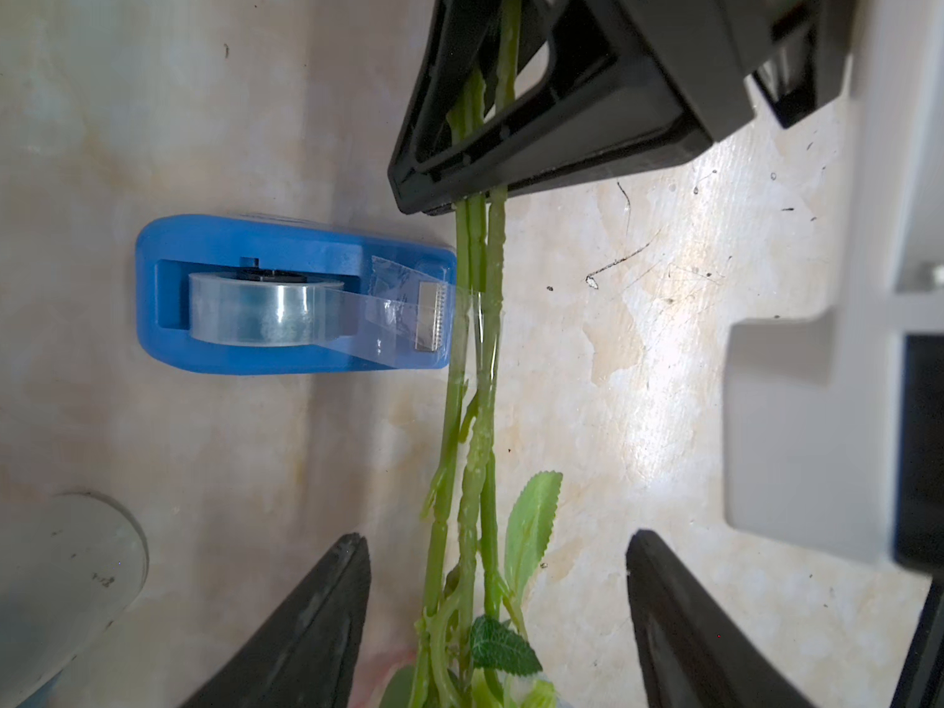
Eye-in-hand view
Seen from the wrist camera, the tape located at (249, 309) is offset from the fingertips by 81 mm left.
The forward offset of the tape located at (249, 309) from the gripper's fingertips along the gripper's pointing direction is 64 mm.
